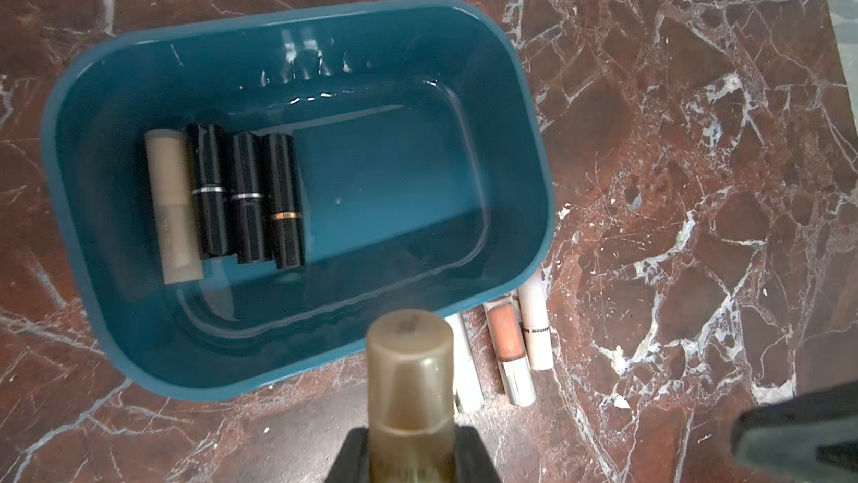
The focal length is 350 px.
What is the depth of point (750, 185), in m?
0.353
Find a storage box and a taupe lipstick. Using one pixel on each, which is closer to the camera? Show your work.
Storage box: pixel (56, 163), depth ≈ 15.5 cm
Taupe lipstick: pixel (409, 370), depth ≈ 7.0 cm
Compare the depths: 7.0 < 15.5
Answer: taupe lipstick
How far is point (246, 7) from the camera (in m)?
0.237
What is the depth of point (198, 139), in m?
0.207
